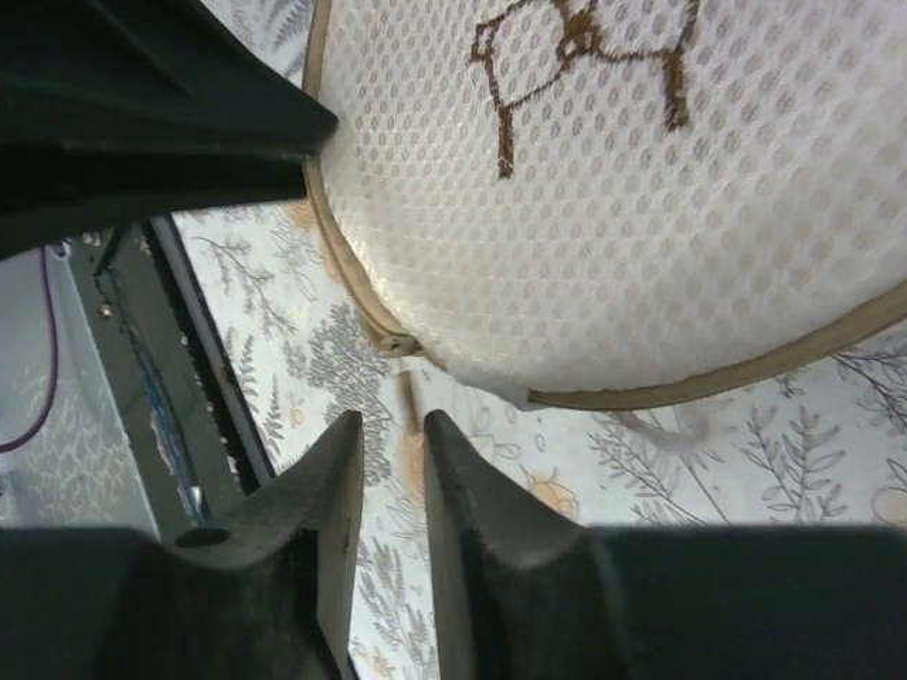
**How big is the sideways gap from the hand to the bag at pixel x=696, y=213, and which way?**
Measured left/right from the fingertips, the bag at pixel x=696, y=213 sits 2.2 inches to the right.

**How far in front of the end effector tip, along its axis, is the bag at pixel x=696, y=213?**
The gripper's remaining advance to be level with the bag at pixel x=696, y=213 is 0.3 inches.

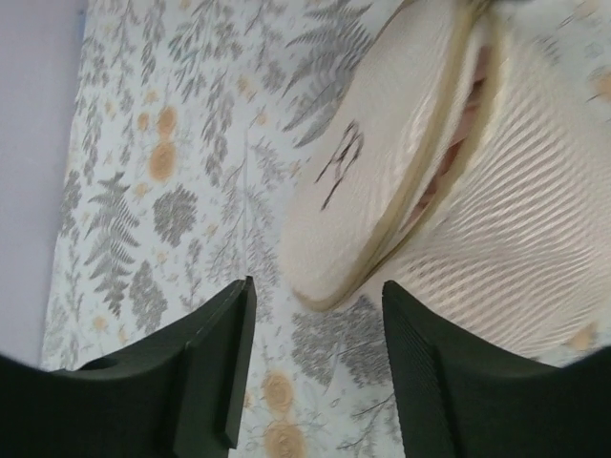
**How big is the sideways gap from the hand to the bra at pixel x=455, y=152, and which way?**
Measured left/right from the fingertips, the bra at pixel x=455, y=152 sits 1.7 inches to the right.

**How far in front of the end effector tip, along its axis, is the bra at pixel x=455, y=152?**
The gripper's remaining advance to be level with the bra at pixel x=455, y=152 is 0.8 inches.

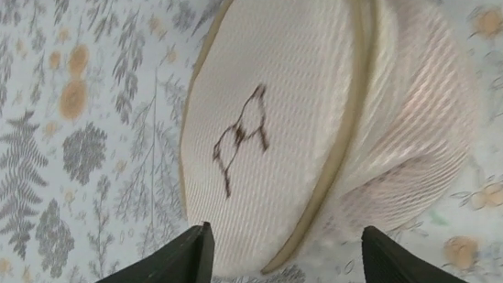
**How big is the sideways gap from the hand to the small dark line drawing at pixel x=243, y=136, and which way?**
Measured left/right from the fingertips, the small dark line drawing at pixel x=243, y=136 sits 0.8 inches to the left.

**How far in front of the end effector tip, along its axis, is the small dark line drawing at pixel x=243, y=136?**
The gripper's remaining advance to be level with the small dark line drawing at pixel x=243, y=136 is 2.2 inches.

